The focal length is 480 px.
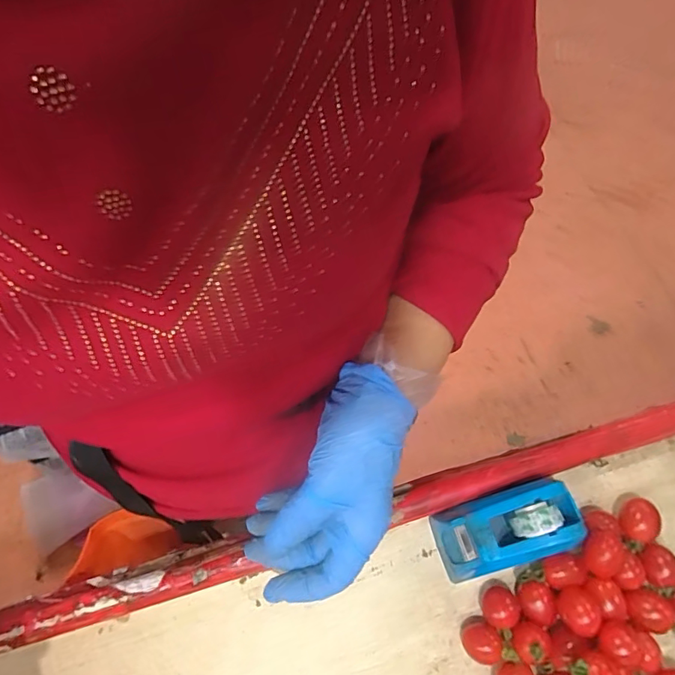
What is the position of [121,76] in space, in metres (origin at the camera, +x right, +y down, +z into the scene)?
(-0.064, -0.077, 0.142)

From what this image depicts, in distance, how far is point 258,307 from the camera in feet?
0.67

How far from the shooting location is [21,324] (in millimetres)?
183

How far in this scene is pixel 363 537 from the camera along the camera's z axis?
0.903 ft

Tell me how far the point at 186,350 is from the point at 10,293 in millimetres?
66

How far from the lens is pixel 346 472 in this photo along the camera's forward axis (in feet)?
0.86

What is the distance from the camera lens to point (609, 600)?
36.8 cm

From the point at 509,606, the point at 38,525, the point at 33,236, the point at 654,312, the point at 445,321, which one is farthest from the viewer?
the point at 654,312

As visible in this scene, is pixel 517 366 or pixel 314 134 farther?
pixel 517 366

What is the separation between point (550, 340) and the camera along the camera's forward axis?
141.0cm

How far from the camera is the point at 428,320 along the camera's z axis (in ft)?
1.01

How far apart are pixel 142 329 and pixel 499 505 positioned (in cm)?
30.8

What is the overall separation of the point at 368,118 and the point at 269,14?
1.95 inches

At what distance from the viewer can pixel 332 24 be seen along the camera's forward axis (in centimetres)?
16.4

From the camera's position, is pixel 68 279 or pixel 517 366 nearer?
pixel 68 279

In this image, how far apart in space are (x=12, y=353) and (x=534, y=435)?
129.9 cm

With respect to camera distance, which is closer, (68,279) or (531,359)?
(68,279)

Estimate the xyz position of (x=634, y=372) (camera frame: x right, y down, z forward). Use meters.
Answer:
(0.847, 0.100, 1.372)

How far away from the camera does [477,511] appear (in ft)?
1.26

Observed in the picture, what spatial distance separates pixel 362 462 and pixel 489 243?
171 mm

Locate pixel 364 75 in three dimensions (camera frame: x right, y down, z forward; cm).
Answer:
(1.0, -9.7, 17.8)

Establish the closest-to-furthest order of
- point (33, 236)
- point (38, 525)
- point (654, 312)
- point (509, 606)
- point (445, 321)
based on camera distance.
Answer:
point (33, 236), point (445, 321), point (509, 606), point (38, 525), point (654, 312)

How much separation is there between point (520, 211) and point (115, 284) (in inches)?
10.83
